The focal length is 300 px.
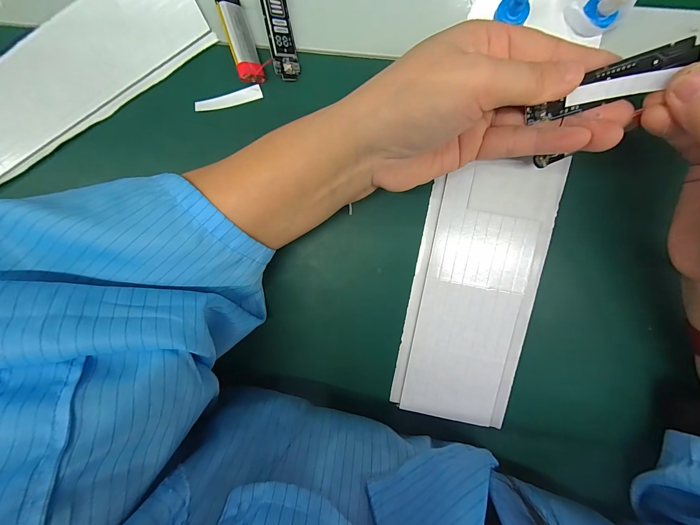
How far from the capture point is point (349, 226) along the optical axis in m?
0.21

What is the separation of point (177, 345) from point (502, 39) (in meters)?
0.21

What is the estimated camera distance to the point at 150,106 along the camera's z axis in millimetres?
214

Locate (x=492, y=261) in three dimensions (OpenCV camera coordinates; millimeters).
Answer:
(96, 0, 200)

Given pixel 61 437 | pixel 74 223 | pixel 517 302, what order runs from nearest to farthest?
pixel 61 437 → pixel 74 223 → pixel 517 302

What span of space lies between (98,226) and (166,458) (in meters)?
0.11

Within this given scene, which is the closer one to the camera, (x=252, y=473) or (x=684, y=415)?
(x=252, y=473)

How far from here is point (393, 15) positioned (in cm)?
19.9

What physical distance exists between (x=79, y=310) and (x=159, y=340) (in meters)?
0.04

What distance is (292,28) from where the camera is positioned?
7.66 inches

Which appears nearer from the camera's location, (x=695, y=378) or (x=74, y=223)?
(x=74, y=223)

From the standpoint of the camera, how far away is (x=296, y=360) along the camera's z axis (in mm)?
226

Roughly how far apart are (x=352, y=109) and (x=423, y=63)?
0.118ft

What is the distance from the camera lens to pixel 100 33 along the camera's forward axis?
21.4 centimetres

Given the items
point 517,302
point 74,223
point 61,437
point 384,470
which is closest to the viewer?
point 61,437

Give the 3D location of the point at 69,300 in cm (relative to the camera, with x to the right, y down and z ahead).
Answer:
(-12.2, 1.6, 13.1)

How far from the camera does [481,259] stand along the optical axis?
0.658 ft

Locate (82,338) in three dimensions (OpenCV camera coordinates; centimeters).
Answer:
(-11.0, 3.1, 12.3)

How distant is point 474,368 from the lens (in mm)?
209

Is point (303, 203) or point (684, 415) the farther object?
point (684, 415)

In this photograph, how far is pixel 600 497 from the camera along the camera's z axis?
209 mm

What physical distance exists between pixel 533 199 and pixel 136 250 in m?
0.23

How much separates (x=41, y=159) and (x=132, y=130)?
7.9 centimetres
